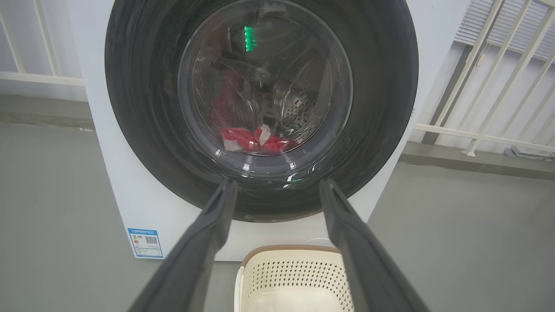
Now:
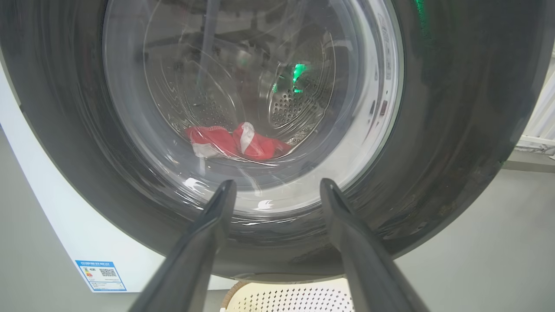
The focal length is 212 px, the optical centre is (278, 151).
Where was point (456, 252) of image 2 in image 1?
[448, 249]
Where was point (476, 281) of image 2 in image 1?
[464, 274]
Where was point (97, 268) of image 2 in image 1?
[143, 236]
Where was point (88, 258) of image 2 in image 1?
[138, 227]
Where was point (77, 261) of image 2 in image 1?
[129, 229]
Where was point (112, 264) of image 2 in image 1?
[155, 232]
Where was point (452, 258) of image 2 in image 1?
[443, 253]
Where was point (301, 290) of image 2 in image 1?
[303, 263]
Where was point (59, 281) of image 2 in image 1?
[107, 249]
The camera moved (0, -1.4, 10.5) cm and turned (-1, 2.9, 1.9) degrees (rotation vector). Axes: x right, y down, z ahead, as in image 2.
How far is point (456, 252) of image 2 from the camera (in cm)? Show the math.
Same point in image 1: (448, 249)
Lens distortion: too large to triangulate
Depth ~ 67.6 cm
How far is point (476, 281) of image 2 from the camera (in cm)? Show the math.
Same point in image 1: (464, 274)
Lens distortion: too large to triangulate
Depth ~ 58.7 cm
